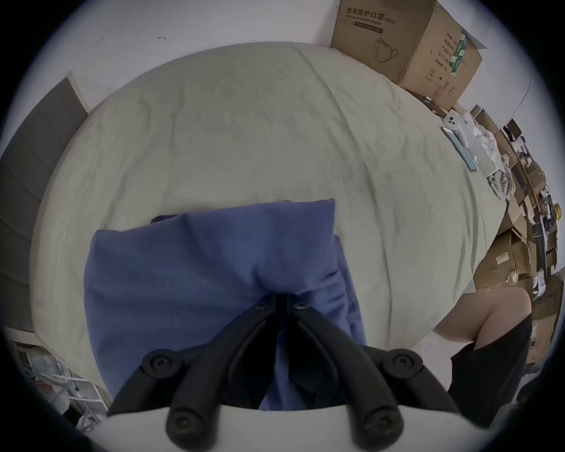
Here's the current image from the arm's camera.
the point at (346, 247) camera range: 5.5 inches.
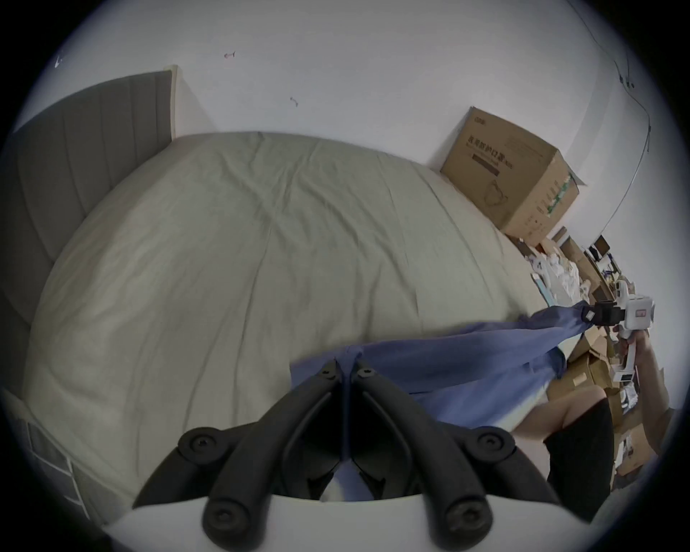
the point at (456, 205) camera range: 28.8 inches.
